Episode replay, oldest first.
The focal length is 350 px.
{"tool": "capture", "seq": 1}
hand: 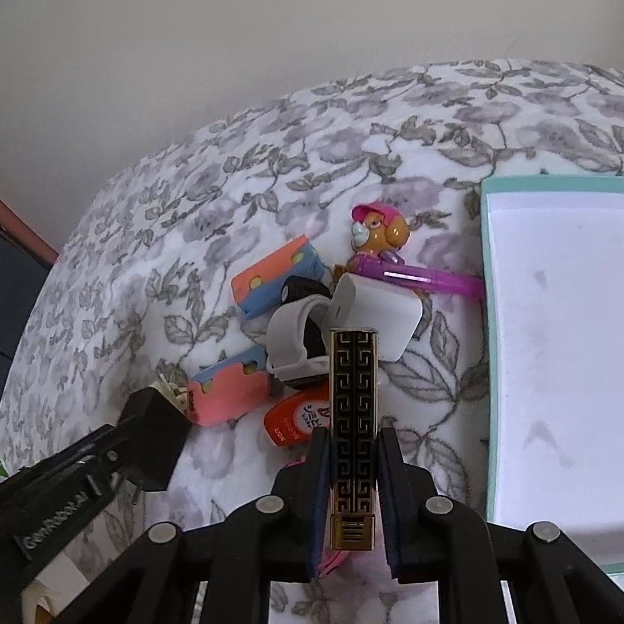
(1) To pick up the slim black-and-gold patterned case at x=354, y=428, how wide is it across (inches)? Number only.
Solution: 0.5
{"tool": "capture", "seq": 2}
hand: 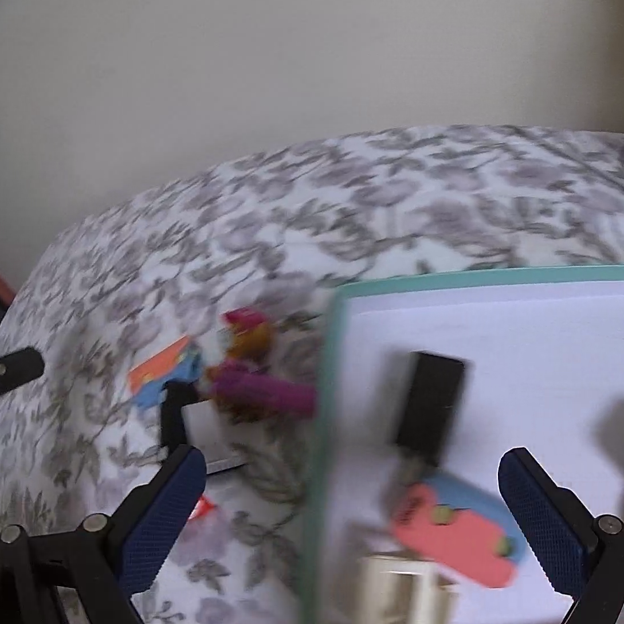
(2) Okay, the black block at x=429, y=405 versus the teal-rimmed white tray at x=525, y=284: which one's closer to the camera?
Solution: black block
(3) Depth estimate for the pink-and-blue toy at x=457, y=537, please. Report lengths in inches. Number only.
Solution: 5.7
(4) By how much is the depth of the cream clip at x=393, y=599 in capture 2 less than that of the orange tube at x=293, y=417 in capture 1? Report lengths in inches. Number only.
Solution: 2.2
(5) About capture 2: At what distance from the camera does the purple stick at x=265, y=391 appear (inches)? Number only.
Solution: 8.4
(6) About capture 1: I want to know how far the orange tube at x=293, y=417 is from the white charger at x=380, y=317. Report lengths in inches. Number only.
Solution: 2.9
